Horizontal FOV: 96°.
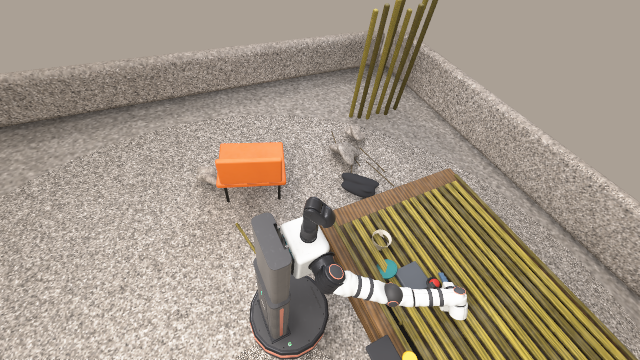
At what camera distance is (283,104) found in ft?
11.620

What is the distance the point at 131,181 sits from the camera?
8.515ft

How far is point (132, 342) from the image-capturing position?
1.829 metres

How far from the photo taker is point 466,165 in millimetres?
3199

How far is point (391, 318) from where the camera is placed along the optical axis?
51.25 inches

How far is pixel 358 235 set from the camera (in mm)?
1590

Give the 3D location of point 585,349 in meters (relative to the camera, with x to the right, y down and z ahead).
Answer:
(1.202, 0.768, 1.313)

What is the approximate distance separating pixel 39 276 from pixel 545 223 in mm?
4206

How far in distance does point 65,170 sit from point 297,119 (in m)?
2.253

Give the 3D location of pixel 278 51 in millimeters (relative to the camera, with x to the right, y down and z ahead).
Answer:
(-500, -1549, 3495)

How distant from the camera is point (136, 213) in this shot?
2.400 m

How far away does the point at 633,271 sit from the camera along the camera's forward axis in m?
2.358

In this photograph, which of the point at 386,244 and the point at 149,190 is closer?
the point at 386,244

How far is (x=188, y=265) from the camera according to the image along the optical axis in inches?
85.59

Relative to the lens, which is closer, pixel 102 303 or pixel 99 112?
pixel 102 303

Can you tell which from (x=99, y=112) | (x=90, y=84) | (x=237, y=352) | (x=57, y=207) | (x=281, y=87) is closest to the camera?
(x=237, y=352)

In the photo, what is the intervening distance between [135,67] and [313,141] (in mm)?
1948

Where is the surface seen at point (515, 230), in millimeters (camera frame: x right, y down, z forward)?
(1824, 471, 2706)

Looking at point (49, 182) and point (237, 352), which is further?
point (49, 182)

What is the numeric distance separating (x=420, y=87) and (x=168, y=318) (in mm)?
3712

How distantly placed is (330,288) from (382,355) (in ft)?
1.451

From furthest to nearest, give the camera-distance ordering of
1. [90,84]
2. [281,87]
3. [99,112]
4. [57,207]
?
[281,87]
[99,112]
[90,84]
[57,207]

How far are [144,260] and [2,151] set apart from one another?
187.8cm
